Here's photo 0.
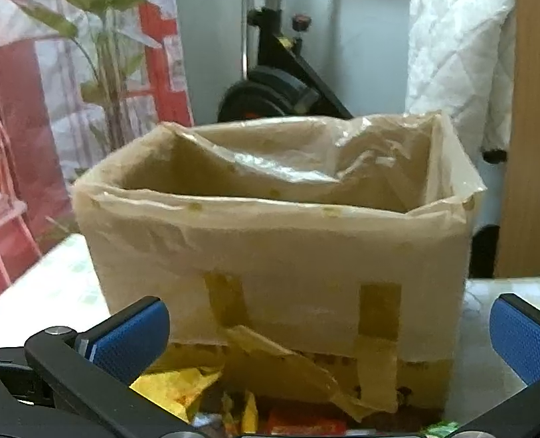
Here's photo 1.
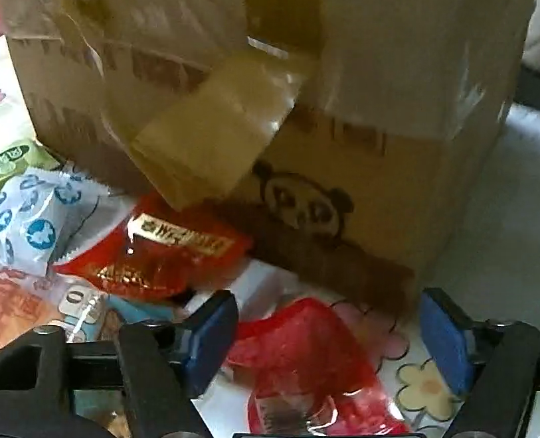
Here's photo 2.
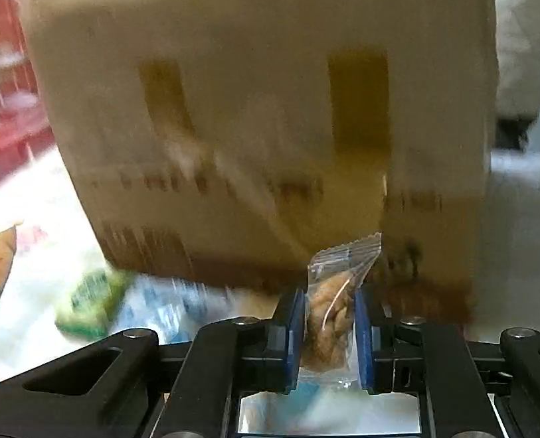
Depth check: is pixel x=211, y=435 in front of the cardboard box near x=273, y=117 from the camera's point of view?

Yes

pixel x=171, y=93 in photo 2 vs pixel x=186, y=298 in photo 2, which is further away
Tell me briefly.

Looks like pixel x=186, y=298 in photo 2.

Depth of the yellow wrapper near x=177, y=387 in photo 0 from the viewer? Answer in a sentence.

The depth is 0.386 m.

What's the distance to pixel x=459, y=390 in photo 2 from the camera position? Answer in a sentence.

I'd estimate 0.070 m.

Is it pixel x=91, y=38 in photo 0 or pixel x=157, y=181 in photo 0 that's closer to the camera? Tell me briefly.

Closer: pixel x=157, y=181 in photo 0

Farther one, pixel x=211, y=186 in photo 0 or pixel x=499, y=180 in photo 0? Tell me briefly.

Farther: pixel x=499, y=180 in photo 0

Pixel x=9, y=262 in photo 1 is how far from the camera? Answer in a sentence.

It's 0.248 m away.

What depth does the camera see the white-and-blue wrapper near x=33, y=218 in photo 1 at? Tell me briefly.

Roughly 0.254 m.

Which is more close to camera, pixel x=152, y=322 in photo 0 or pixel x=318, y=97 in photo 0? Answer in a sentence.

Pixel x=152, y=322 in photo 0 sits closer.

